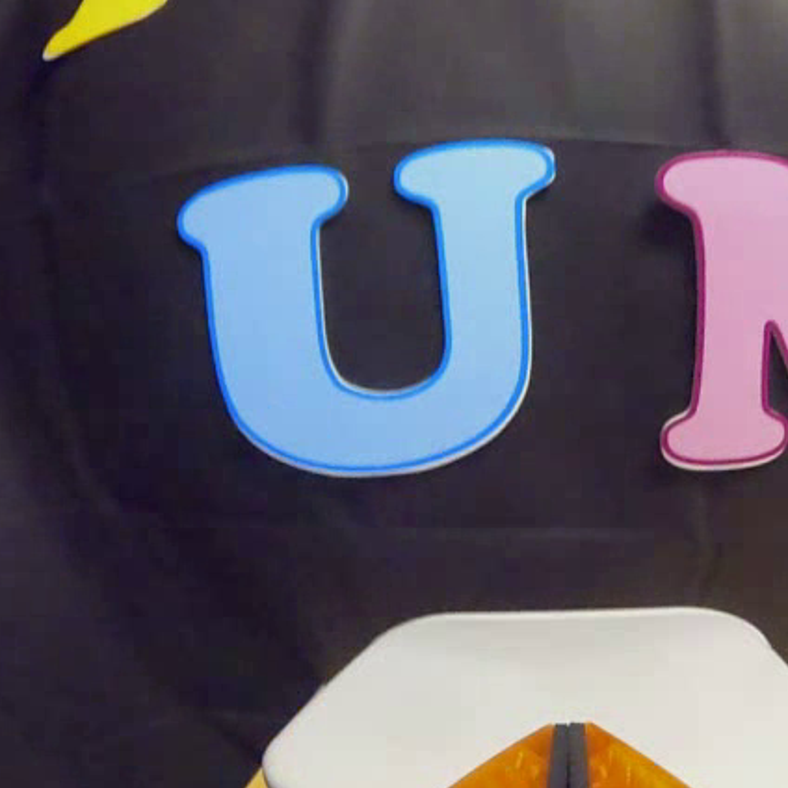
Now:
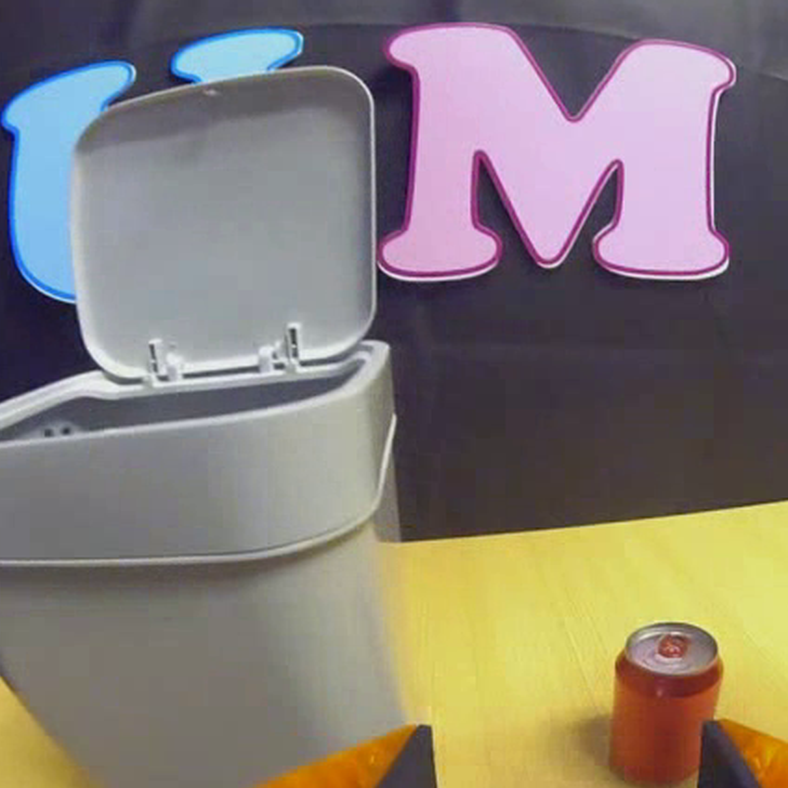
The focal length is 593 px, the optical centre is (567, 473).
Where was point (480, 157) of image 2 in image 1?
[771, 327]
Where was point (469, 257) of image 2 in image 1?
[756, 443]
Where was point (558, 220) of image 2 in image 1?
out of view
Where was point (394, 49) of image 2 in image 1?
[668, 182]
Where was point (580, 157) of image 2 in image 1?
out of view
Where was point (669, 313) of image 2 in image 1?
out of view
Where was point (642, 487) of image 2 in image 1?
out of view
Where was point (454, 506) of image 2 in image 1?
hidden
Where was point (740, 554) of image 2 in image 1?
out of view
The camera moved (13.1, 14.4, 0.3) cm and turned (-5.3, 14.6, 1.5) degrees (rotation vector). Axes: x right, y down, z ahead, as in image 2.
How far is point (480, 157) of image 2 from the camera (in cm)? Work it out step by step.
Match in image 1: (771, 327)
Lens distortion: too large to triangulate
Depth ≈ 48.6 cm
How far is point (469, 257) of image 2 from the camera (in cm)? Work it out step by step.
Match in image 1: (756, 443)
Lens distortion: too large to triangulate
Depth ≈ 53.2 cm
